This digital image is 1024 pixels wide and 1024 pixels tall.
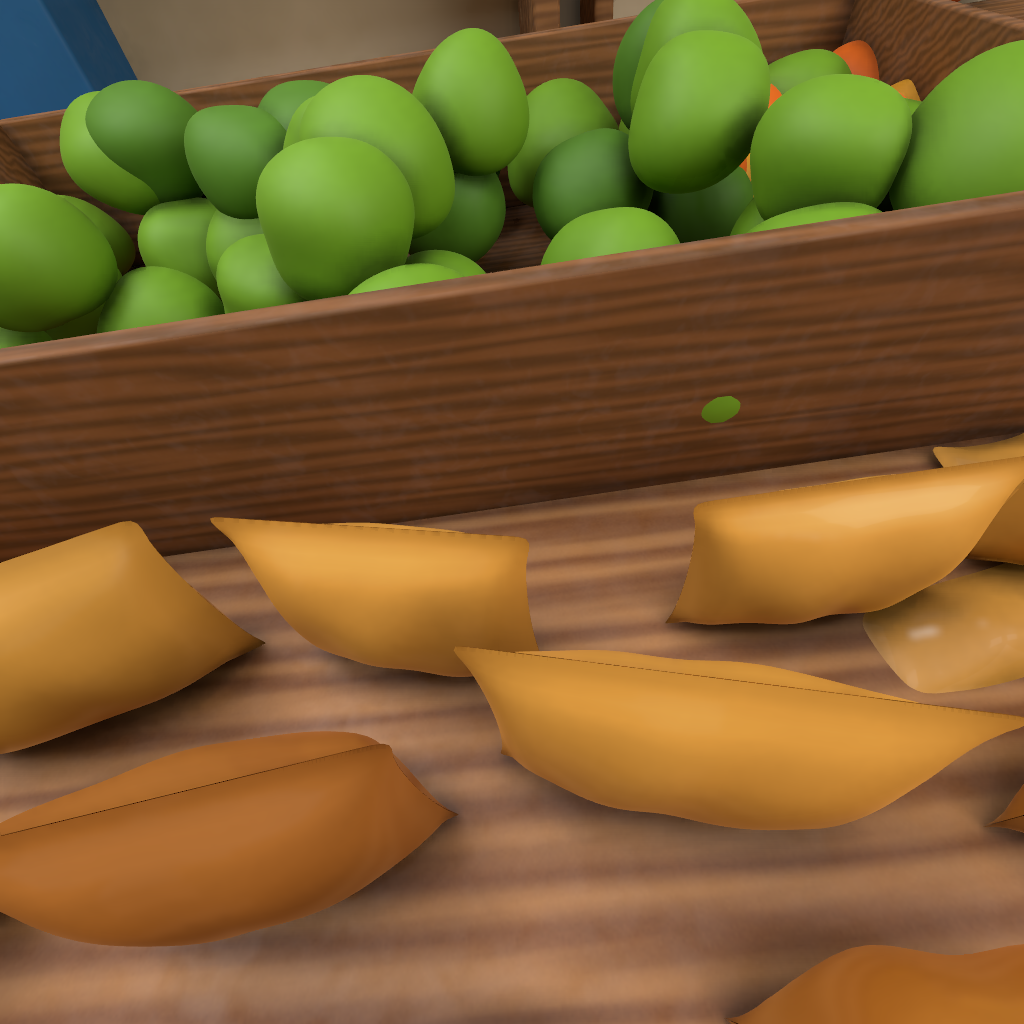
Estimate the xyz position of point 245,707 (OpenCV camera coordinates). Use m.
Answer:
(-0.292, 0.214, 0.584)

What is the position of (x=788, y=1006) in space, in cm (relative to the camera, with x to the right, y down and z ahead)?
(16.8, 30.1, 32.4)

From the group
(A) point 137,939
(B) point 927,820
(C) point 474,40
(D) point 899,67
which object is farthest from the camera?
(D) point 899,67

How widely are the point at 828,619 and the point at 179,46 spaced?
2058 mm

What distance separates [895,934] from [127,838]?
549 millimetres

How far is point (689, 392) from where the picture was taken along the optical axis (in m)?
0.60

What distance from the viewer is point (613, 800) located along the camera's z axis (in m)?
0.38

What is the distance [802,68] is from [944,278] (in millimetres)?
841

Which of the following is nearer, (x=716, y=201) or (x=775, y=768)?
(x=775, y=768)

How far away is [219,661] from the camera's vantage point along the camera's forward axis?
1.910 feet

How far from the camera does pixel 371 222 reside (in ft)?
2.11

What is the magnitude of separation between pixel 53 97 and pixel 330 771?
169.9 cm

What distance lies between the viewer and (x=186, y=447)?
588mm

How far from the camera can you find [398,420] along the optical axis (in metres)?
0.59

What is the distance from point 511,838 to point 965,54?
4.397ft

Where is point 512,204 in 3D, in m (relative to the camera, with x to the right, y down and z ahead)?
(0.001, -0.768, 1.332)

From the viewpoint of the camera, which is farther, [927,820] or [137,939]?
[927,820]

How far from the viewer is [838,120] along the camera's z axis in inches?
24.11

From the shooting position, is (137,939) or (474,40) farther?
(474,40)

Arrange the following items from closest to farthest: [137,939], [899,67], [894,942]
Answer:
1. [137,939]
2. [894,942]
3. [899,67]

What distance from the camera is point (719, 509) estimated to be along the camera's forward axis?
17.19 inches

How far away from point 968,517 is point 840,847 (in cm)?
29.5

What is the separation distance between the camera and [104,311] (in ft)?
2.71
